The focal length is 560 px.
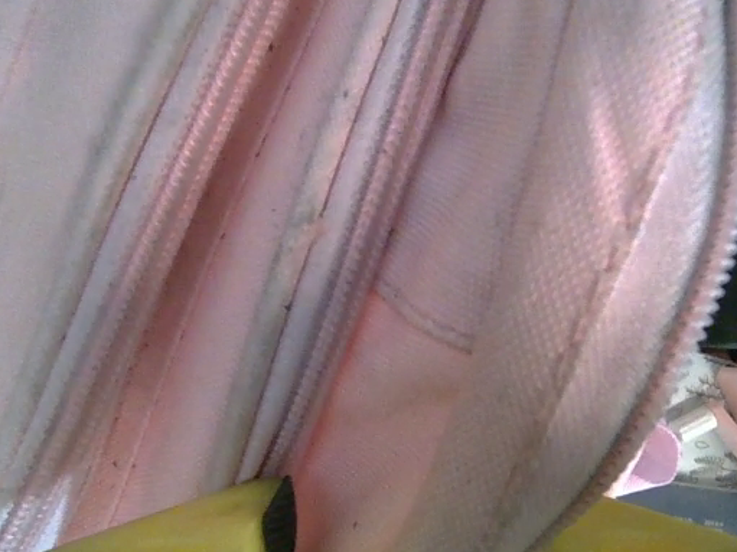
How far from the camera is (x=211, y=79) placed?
0.288ft

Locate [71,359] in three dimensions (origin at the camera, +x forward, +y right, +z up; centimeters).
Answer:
(9.4, -4.9, -1.4)

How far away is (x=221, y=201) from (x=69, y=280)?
29 millimetres

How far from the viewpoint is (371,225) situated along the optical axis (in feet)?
0.261

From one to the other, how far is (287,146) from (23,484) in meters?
0.074

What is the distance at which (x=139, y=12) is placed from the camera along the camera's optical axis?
9.6 centimetres

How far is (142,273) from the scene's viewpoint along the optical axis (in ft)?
0.301

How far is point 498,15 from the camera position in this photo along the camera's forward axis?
2.91 inches

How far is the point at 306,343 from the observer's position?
83mm

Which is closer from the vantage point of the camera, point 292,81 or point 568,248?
point 568,248

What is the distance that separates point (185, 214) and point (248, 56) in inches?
1.04

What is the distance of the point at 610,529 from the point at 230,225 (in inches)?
2.80

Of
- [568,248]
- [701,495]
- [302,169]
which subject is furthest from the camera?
[701,495]

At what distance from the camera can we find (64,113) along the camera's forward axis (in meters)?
0.104

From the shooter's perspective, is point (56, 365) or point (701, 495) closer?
point (56, 365)

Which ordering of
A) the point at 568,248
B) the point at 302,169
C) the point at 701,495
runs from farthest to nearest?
the point at 701,495
the point at 302,169
the point at 568,248

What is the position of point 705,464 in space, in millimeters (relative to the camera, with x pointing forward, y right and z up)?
(271, 169, -95)

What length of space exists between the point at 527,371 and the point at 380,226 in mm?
31

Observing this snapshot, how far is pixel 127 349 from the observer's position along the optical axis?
0.096 metres

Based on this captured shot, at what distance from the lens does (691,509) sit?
0.267 m

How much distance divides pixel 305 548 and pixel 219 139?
2.51 inches

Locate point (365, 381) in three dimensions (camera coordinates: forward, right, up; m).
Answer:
(0.081, 0.000, -0.015)

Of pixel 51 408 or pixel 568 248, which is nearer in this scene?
pixel 568 248
